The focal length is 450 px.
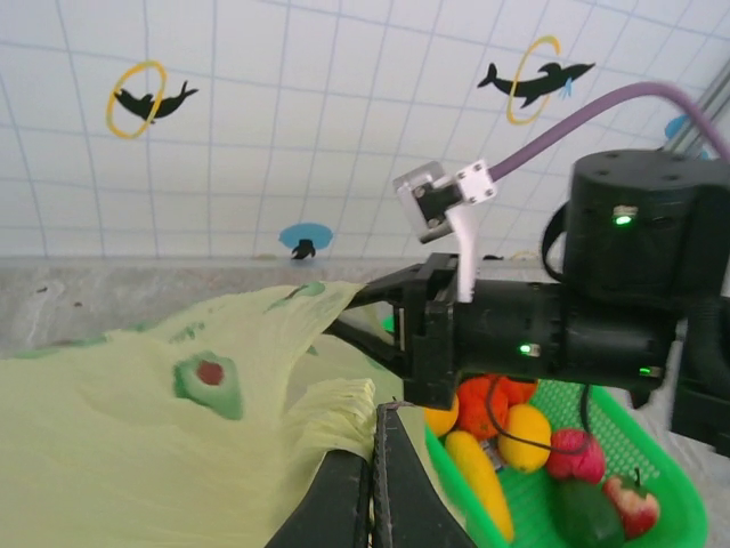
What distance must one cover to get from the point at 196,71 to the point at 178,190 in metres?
0.172

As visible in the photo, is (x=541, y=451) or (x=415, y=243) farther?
(x=415, y=243)

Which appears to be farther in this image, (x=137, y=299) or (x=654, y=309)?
(x=137, y=299)

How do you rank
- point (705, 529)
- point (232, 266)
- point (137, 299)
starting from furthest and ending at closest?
point (232, 266), point (137, 299), point (705, 529)

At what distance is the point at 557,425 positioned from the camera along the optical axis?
60.6cm

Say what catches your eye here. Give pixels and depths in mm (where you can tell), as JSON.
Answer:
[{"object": "pale yellow-green plastic bag", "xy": [137, 457]}, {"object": "bright green plastic basket", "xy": [684, 514], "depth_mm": 479}]

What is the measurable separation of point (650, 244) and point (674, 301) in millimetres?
34

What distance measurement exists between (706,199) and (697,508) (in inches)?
18.26

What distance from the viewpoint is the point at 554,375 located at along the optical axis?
0.799 ft

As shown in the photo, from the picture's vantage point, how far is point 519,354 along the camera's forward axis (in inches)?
9.59

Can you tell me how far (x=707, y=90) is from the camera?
0.734 m

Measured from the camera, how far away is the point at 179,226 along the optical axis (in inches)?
26.59

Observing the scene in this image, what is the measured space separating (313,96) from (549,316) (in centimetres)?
46.1

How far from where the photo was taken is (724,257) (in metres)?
0.188

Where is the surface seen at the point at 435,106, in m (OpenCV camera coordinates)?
(0.103, -0.243, 0.640)

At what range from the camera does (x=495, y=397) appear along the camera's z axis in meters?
0.557

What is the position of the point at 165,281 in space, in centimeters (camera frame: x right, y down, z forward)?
(-29.0, 0.8, 65.3)

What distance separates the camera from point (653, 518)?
0.488 meters
